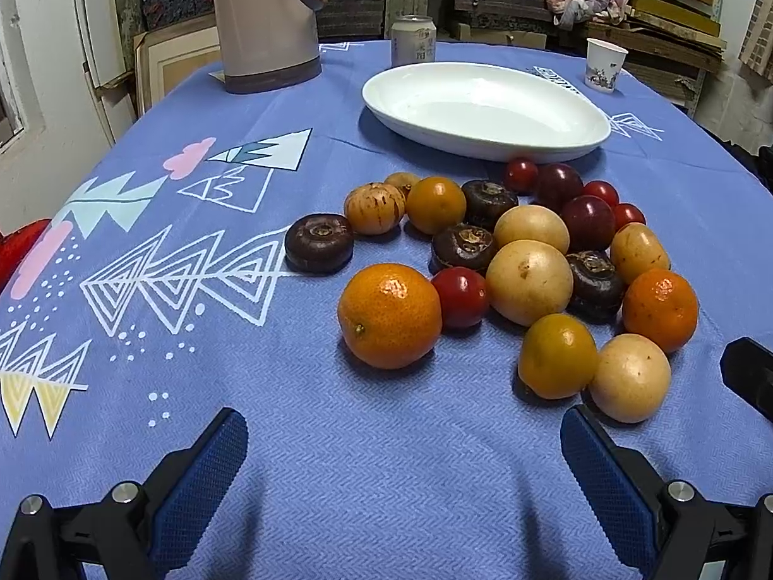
If the photo were flipped vertically, which side would the paper cup at column 605, row 59 be on, left or right?
[a] left
[b] right
=> b
To hide the paper cup at column 605, row 59, which half of the photo should you cover, the right or left?
[a] right
[b] left
=> a
Zoomed in at the top of this image and scrolling down, which of the large orange at column 388, row 307 or the tin can at column 412, row 33 comes into view first?
[a] the tin can
[b] the large orange
=> a
Switching sharp focus from the tin can at column 412, row 33 to the large orange at column 388, row 307, should the focus distance move nearer or farther?
[a] farther
[b] nearer
=> b
